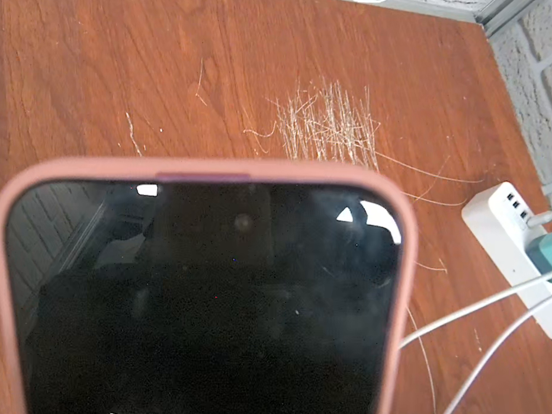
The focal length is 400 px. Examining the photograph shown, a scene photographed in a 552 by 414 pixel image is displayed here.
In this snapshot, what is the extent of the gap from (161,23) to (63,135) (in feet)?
0.484

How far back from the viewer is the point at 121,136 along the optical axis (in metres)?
0.317

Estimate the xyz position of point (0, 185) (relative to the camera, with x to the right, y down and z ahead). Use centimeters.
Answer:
(-19.9, -1.5, 25.9)

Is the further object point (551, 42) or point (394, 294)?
point (551, 42)

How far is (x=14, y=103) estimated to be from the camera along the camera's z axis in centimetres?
28.4

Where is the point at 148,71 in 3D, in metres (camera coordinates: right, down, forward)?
(-0.116, -0.113, 0.351)

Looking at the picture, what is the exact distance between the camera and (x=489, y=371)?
0.414 meters

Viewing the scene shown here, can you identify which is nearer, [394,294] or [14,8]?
[394,294]

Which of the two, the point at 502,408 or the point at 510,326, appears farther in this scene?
the point at 510,326

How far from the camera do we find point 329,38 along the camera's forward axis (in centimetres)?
47.4

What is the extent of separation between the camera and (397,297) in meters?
0.077

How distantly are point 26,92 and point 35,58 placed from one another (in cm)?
3.1

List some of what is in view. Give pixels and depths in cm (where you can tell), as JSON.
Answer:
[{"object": "phone", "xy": [202, 313]}, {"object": "white power strip", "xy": [528, 263], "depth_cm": 44.9}]

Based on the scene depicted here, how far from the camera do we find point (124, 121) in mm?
324

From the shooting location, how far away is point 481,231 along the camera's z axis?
0.464m

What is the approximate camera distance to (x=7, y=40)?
0.981 feet

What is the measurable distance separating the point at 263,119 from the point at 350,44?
0.161m

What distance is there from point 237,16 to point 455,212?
30.0cm
